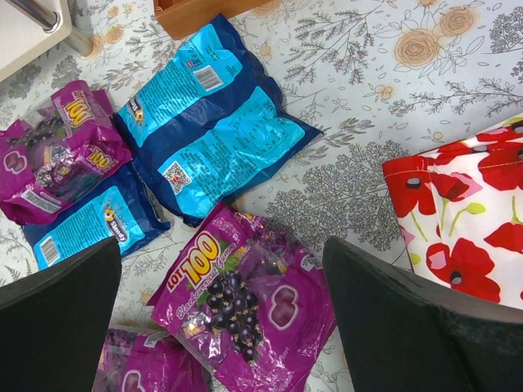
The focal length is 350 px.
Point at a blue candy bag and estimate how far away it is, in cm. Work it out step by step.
Position in the image: (211, 134)
Endpoints: (143, 179), (267, 77)
Size in pixels = sqrt((267 - 143)**2 + (179 - 77)**2) = 161 px
Physical size ~ 17.9 cm
Distance = focal length * physical size / size in pixels = 350 * 17.9 / 161 = 38.9 cm
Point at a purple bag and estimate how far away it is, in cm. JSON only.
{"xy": [60, 150], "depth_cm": 37.8}
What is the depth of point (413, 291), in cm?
8.6
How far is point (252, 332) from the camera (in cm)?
29.6
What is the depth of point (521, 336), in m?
0.050
